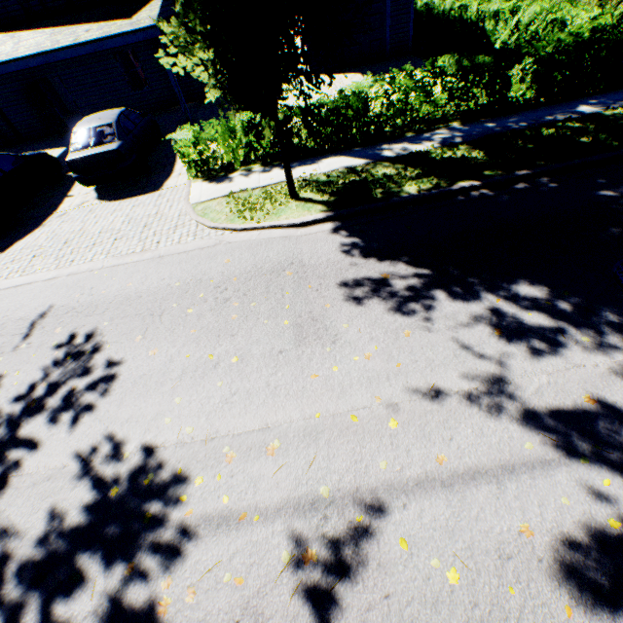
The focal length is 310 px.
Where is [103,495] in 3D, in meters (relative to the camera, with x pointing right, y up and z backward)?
(-2.48, -2.20, -3.71)

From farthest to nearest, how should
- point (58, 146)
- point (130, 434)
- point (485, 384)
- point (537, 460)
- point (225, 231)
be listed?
point (58, 146), point (225, 231), point (130, 434), point (485, 384), point (537, 460)

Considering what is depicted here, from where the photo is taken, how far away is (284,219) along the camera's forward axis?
700 cm

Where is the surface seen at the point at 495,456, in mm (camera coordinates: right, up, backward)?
(1971, -1544, -3328)

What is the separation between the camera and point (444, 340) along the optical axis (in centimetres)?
438

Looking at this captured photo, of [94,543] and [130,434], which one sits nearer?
[94,543]

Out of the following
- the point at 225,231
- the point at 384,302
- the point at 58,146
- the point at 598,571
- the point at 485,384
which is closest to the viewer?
the point at 598,571

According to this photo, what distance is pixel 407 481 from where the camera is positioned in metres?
3.31

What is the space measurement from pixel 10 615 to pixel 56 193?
11870mm

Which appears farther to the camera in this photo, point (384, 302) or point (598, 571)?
point (384, 302)

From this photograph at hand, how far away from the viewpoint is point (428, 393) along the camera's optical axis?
390 centimetres

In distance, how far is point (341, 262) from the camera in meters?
5.88

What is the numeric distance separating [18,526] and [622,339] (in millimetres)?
7710

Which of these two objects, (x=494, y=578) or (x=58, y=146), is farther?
(x=58, y=146)

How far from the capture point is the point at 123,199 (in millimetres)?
9445

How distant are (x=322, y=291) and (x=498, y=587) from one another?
162 inches

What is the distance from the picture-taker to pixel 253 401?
4.22 metres

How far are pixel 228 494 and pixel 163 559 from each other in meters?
0.83

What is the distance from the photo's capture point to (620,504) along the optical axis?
114 inches

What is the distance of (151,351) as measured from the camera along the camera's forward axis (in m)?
5.09

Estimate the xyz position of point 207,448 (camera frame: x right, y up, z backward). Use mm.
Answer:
(-1296, -1710, -3895)

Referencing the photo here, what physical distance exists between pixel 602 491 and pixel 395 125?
30.1 feet

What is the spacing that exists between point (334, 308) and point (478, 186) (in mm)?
4457
